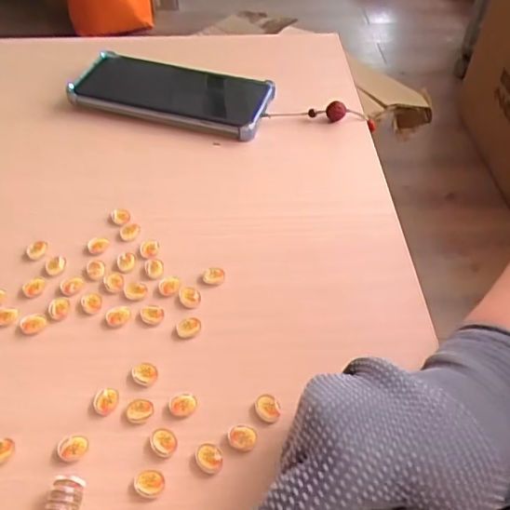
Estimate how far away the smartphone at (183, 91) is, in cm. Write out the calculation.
Edges: (68, 83), (260, 118)
Physical size across the line of sight ≈ 17.4 cm
Size in the image = √((260 - 68)² + (118 - 83)²) = 195 px
Focal length ≈ 530 px
Depth = focal length × physical size / size in the image = 530 × 17.4 / 195 = 47.3 cm
